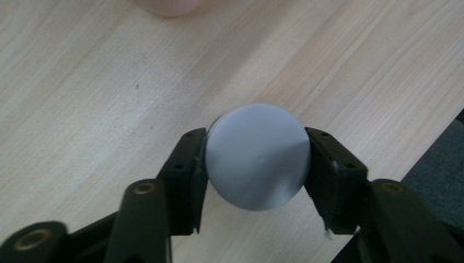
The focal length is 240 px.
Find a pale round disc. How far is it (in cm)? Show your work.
Position in the image: (258, 152)
Edge pixels: (257, 104), (257, 209)
Apparent span = 209 - 104 = 105 px
Actual span ≈ 4.0 cm
Depth = focal length * actual span / apparent span = 240 * 4.0 / 105 = 9.1 cm
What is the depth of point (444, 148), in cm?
23.8
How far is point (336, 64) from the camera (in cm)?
14.7
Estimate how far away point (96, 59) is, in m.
0.13
